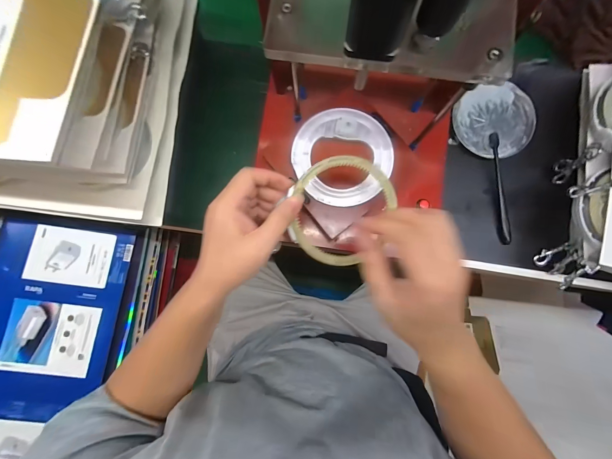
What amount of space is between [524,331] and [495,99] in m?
0.716

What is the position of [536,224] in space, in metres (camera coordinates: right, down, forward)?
(0.370, -0.009, 0.424)

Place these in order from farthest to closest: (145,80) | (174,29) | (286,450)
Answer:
(174,29) → (145,80) → (286,450)

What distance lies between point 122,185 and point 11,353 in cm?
35.3

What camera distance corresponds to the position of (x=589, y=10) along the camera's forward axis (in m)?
0.402

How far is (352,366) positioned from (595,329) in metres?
0.795

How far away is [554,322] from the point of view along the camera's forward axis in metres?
0.749

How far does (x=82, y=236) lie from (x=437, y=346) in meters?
0.548

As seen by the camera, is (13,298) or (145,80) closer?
(145,80)

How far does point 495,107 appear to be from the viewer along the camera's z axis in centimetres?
44.1

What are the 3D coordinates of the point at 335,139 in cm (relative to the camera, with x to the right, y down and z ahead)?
(4.1, -12.4, 36.4)

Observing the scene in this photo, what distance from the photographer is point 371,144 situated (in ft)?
1.172

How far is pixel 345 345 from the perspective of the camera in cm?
45.0

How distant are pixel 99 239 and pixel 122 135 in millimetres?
237

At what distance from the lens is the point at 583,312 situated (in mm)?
744

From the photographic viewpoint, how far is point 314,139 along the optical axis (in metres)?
0.364

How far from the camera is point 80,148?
25.0 cm

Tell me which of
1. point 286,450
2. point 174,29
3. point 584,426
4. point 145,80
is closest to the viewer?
point 286,450

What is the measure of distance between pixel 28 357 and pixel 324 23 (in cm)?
62.7

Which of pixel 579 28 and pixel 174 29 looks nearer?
pixel 174 29

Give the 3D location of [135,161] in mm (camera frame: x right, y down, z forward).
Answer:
(-208, -84, 325)

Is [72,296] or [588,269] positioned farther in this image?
[72,296]

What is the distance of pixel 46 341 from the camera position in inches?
16.78
